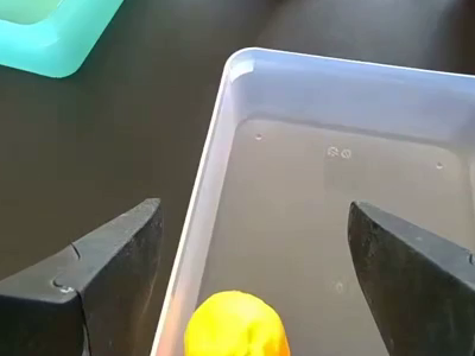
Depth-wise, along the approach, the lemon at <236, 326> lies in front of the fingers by 4.8 centimetres.
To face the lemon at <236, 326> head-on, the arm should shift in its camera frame down.
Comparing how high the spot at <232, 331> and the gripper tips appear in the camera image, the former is lower.
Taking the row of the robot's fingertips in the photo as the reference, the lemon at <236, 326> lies below it.
